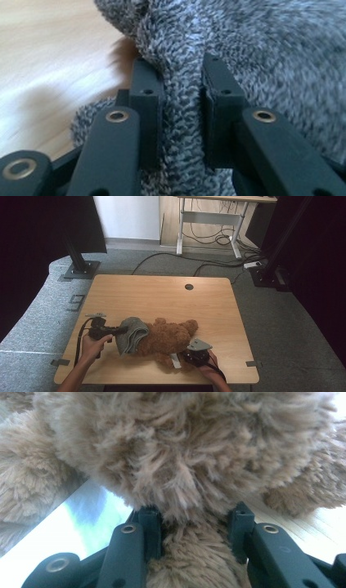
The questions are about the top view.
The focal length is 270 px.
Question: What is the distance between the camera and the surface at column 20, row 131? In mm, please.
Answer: Close to 148 mm.

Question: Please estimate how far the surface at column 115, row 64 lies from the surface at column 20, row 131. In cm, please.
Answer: It's about 8.5 cm.

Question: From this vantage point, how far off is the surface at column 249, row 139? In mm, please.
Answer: That's 73 mm.

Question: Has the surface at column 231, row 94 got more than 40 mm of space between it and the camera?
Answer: yes

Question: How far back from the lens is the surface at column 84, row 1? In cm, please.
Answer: 21.6 cm.

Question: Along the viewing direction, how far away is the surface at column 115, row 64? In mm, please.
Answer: It's about 207 mm away.

